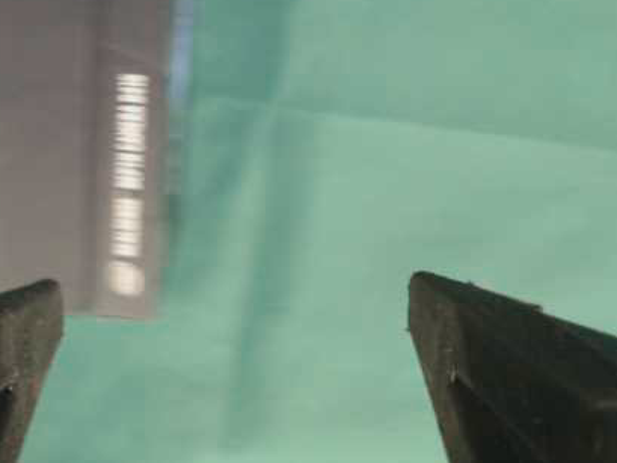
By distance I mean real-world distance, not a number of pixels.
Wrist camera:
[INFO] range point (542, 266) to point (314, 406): 11.4 cm.
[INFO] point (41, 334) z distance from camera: 15.7 cm.
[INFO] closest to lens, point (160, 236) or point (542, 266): Point (160, 236).
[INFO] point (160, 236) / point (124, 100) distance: 4.6 cm.
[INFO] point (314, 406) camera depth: 43.2 cm.
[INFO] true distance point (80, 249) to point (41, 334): 15.5 cm.
